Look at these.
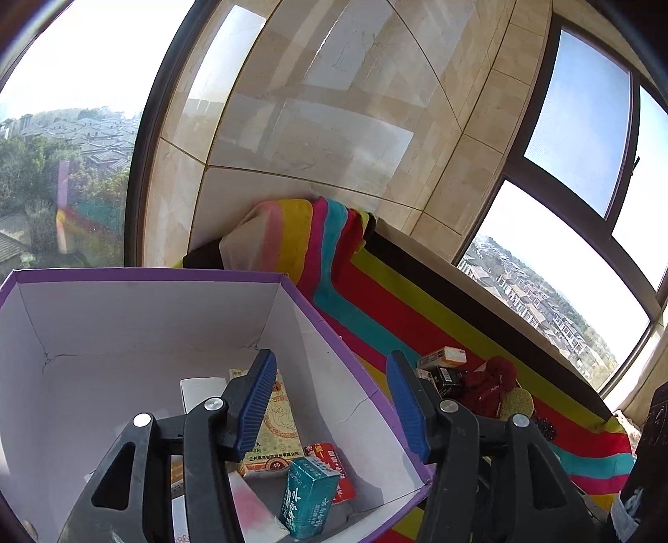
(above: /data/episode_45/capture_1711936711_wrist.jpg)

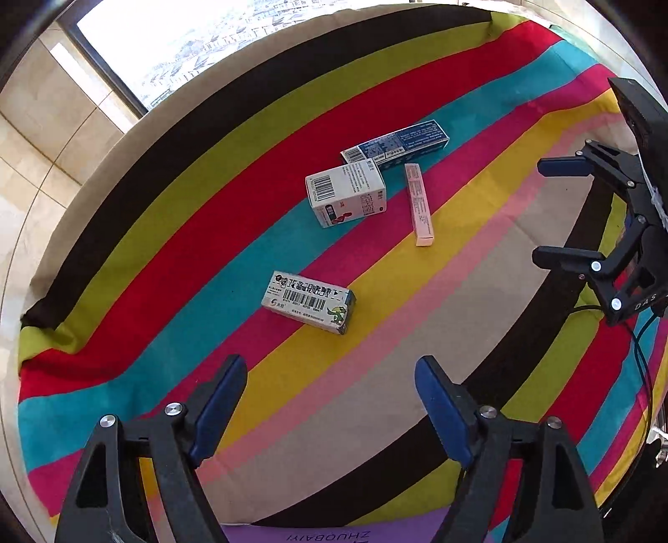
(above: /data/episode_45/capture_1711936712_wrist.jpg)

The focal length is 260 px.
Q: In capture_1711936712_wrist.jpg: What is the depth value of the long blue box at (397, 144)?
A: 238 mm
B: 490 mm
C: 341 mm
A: A
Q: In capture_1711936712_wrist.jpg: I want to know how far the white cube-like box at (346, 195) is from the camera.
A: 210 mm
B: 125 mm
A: A
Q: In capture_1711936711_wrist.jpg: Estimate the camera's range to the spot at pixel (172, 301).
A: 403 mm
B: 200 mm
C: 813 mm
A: B
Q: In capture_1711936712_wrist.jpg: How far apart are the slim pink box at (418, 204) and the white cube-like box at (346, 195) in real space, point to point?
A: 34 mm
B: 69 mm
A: B
